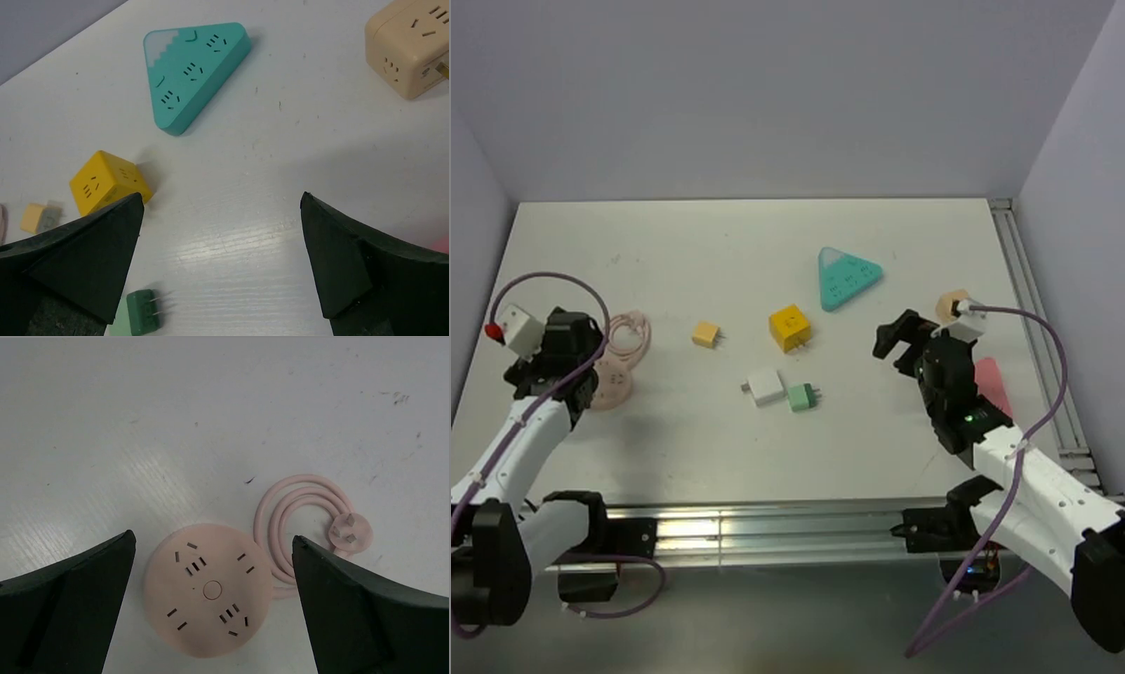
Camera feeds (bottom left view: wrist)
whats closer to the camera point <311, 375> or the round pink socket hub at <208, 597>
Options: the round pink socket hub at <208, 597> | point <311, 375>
the round pink socket hub at <208, 597>
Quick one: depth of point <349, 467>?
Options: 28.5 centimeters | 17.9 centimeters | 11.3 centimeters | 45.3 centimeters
28.5 centimeters
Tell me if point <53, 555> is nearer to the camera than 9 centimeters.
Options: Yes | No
No
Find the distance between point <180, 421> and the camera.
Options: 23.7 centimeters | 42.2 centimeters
23.7 centimeters
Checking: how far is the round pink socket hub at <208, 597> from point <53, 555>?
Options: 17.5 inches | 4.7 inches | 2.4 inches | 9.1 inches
4.7 inches
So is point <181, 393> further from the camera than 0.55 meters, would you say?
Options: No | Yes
No
